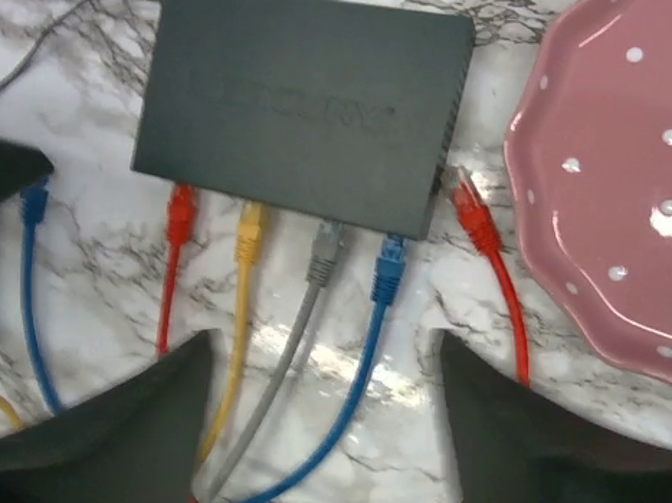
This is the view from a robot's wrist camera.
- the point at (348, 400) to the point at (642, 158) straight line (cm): 17.4
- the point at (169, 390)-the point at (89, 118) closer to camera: point at (169, 390)
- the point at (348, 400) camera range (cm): 28.2
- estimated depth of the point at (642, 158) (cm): 23.7
